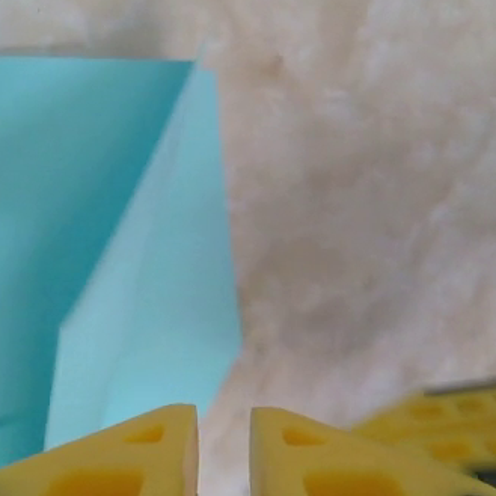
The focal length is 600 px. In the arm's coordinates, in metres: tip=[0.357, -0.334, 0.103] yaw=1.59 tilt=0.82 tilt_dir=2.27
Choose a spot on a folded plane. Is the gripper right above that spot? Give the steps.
Folded plane: pixel (73, 243)
Going straight down, the gripper lands at: (18, 346)
Offset right in the image ≈ 0.016 m
Offset up in the image ≈ 0.028 m
Image right, in the arm's axes = (cos(yaw), sin(yaw)) = (cos(1.59), sin(1.59)) = (-0.019, 1.000)
Image up, in the arm's axes = (-sin(yaw), cos(yaw)) = (-1.000, -0.019)
Move = offset right · image right + offset up · image up = 0.016 · (-0.019, 1.000) + 0.028 · (-1.000, -0.019) = (-0.028, 0.015) m
Target = tip + move = (0.357, -0.334) + (-0.028, 0.015) = (0.329, -0.319) m
Distance to move = √((-0.028)² + 0.015²) = 0.032 m
Lined up (within 0.02 m)? 0.032 ≥ 0.02, so no
